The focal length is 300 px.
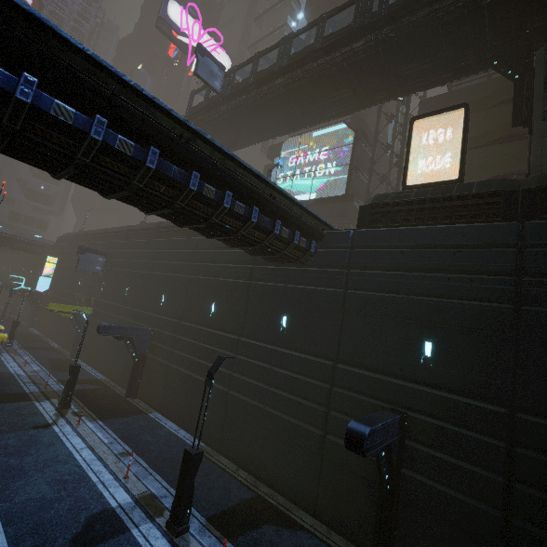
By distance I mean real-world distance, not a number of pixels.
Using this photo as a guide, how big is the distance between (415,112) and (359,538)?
281ft

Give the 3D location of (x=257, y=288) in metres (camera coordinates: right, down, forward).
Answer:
(-0.88, 0.83, 16.50)

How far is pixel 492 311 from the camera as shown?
9.56 meters

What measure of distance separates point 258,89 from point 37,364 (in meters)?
28.5

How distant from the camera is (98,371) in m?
26.5

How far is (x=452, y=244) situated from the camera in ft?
35.3

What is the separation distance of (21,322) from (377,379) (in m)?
52.3

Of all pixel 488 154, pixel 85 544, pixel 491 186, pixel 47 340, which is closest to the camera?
pixel 85 544

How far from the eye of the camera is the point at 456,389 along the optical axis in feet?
32.5

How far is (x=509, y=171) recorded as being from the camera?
66.4ft

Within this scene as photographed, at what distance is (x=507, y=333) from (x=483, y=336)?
663mm

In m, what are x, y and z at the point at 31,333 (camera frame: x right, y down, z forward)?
(-29.82, 7.34, 37.63)

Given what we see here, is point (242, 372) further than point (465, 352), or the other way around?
point (242, 372)

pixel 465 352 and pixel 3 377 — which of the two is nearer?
pixel 465 352

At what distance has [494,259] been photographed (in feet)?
32.2

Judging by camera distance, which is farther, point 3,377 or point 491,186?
point 3,377

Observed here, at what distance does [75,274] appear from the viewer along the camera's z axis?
36.4 meters

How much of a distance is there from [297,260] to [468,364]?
7824mm

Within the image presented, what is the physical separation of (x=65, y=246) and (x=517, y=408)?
159 ft

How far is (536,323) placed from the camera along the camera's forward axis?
347 inches

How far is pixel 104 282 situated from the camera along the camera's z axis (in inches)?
1198

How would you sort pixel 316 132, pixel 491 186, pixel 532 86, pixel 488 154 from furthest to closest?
1. pixel 316 132
2. pixel 488 154
3. pixel 532 86
4. pixel 491 186

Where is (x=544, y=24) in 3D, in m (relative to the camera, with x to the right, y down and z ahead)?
(12.91, -11.86, 13.61)
